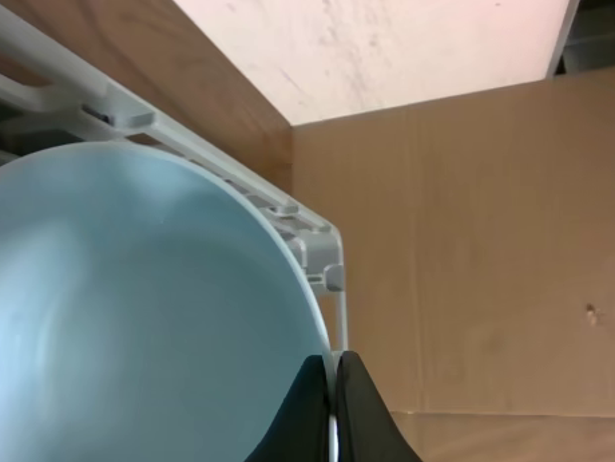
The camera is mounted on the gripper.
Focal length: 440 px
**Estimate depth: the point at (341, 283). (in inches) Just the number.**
19.3

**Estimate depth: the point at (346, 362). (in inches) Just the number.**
3.4

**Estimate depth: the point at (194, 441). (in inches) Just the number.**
5.2

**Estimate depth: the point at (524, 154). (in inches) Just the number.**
21.2

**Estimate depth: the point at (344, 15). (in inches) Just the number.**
17.0

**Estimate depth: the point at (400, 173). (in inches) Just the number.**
23.4

